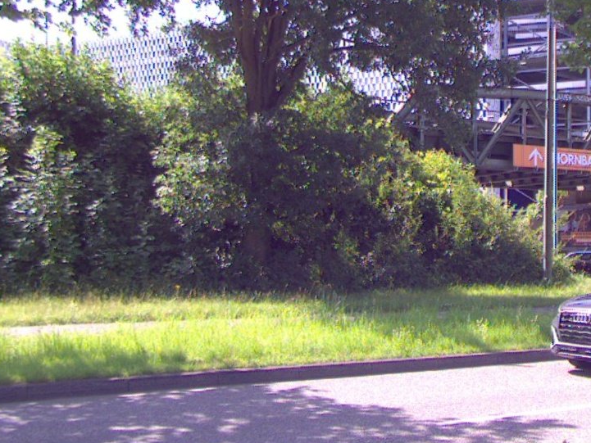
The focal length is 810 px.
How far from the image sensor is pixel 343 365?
32.8 ft

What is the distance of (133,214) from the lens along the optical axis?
23194 mm

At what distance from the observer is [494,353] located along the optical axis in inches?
434

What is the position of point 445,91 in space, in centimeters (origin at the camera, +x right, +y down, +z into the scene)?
(377, -313, 1989)

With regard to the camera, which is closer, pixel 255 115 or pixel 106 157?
pixel 255 115

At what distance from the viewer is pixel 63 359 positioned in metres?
9.31

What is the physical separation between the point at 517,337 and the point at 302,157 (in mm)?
11495

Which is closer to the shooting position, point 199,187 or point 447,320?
point 447,320

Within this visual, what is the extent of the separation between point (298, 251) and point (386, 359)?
45.6 ft

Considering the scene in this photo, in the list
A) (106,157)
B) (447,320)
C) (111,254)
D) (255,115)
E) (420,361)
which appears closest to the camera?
(420,361)

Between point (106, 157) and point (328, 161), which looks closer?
point (328, 161)

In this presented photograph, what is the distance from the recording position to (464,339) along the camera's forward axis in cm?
1118

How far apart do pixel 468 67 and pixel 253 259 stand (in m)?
8.18

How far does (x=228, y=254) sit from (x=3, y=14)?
41.8 ft

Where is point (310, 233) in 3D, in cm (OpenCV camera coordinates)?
(47, 35, 2350)

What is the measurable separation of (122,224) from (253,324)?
11492 mm

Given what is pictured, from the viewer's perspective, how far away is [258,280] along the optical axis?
2218 cm

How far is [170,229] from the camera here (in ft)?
80.3

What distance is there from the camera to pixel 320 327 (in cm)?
1162

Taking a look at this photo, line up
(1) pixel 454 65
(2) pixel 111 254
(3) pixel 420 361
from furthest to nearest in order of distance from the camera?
(1) pixel 454 65 → (2) pixel 111 254 → (3) pixel 420 361

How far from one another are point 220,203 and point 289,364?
1231 centimetres

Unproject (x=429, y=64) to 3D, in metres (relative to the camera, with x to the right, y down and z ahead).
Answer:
(4.07, -4.57, 24.18)

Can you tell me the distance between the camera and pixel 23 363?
9.00 metres
